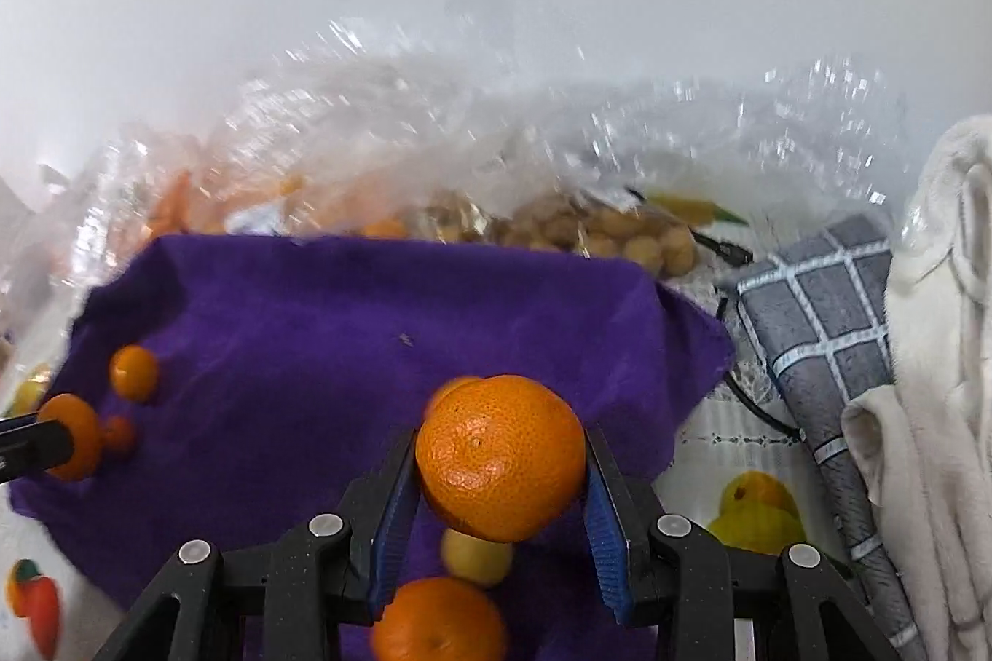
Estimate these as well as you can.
1. Is the big orange mandarin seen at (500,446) narrow enough for a 8 centimetres grip? Answer yes or no.
Yes
2. If the purple terry towel seen at (294,354) stays put, which way does the small pale yellow fruit seen at (476,561) go to reach it, right or left?
Left
3. Looking at the purple terry towel seen at (294,354), would the small pale yellow fruit seen at (476,561) have to come closer to the camera or go farther from it to end up there?
Farther
4. which direction in depth does the big orange mandarin travel to get to the purple terry towel seen at (294,354): farther from the camera or closer to it?
Farther
5. Left or right: which way does the big orange mandarin travel to reach the purple terry towel seen at (294,354) in this shot?
Left
6. Toward the small pale yellow fruit seen at (476,561), does the big orange mandarin need to move up or down in the image?
Down
7. can you tell me if the small pale yellow fruit seen at (476,561) is down or up from the purple terry towel seen at (294,354) in the picture?
Down
